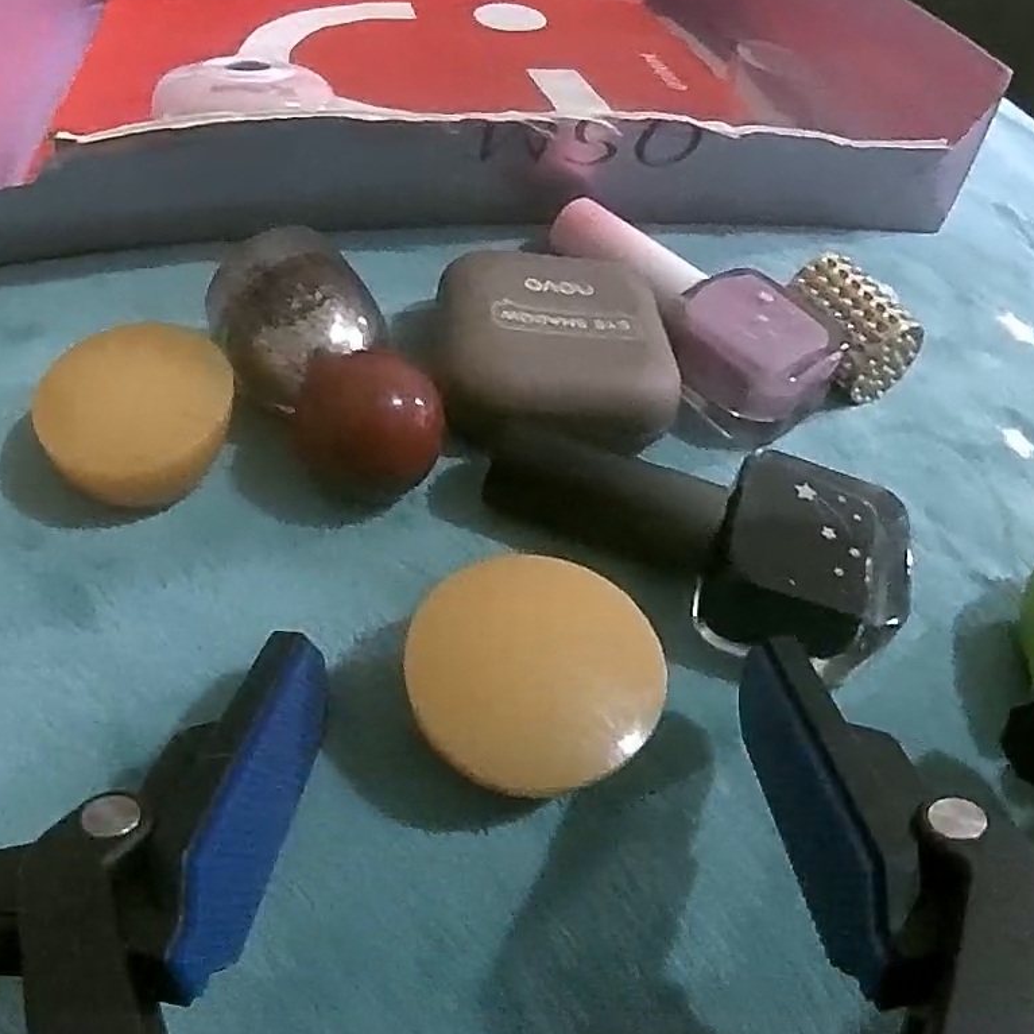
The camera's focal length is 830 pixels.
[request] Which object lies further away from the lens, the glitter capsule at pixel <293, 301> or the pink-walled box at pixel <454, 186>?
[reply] the pink-walled box
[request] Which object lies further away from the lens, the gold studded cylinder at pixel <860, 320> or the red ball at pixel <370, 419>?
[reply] the gold studded cylinder
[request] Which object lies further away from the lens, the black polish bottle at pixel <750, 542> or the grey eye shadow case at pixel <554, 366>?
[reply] the grey eye shadow case
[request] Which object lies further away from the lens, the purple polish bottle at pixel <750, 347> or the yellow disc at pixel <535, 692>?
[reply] the purple polish bottle
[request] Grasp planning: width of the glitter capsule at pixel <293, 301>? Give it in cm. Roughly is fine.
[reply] about 3 centimetres
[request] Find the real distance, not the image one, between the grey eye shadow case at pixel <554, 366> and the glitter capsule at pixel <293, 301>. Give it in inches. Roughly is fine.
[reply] about 2 inches
